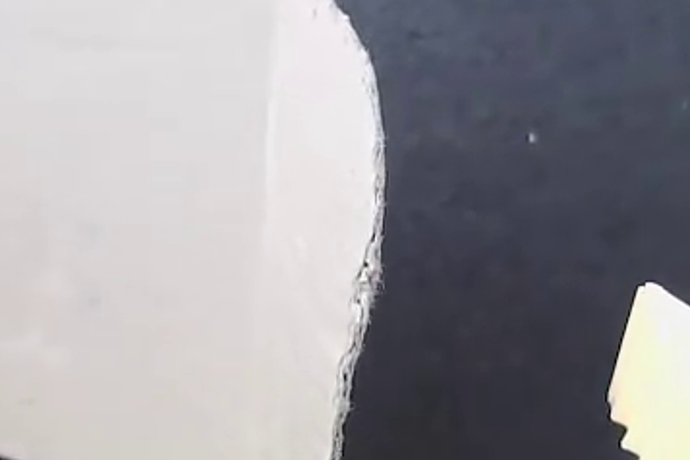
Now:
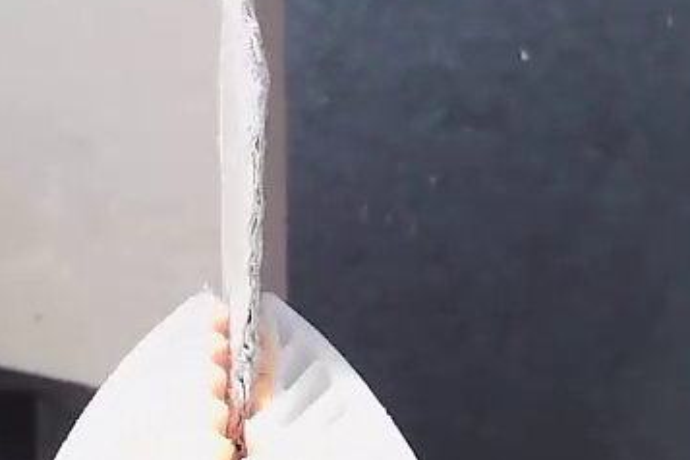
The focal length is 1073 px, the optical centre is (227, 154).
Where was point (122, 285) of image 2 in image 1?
[99, 392]
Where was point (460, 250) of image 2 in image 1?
[456, 333]
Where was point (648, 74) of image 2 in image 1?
[657, 159]
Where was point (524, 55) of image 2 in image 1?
[532, 136]
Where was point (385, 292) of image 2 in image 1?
[379, 372]
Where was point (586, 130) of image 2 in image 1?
[590, 215]
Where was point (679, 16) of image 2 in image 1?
out of view
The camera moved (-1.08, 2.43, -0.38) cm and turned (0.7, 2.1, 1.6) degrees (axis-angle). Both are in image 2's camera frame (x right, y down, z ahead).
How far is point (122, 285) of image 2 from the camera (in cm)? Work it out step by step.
In image 1: (99, 392)
Lens distortion: too large to triangulate
Depth by eye ≈ 20.3 cm
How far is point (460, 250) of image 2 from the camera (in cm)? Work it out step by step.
In image 1: (456, 333)
Lens distortion: too large to triangulate
Depth by eye ≈ 28.5 cm
